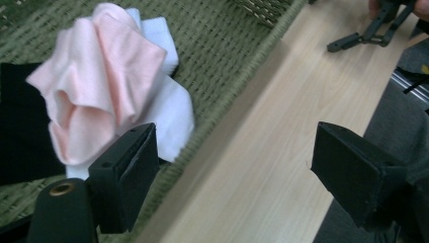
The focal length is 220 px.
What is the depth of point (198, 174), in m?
0.244
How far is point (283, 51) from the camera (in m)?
0.307
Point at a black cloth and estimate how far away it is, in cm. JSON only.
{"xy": [19, 126], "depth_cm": 19.7}
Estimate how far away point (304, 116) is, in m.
0.288
